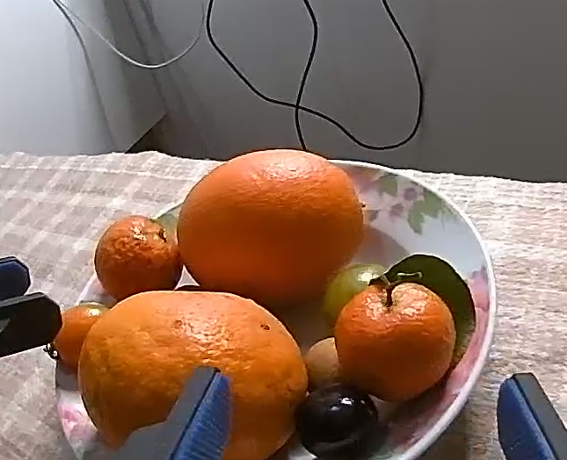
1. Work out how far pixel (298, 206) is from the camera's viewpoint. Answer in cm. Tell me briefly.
About 20.1 cm from the camera.
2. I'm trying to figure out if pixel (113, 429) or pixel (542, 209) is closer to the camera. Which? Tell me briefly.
It looks like pixel (113, 429) is nearer.
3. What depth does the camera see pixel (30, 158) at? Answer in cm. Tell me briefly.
Around 47.2 cm.
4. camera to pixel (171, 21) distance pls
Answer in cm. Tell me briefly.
I'd say 65.4 cm.
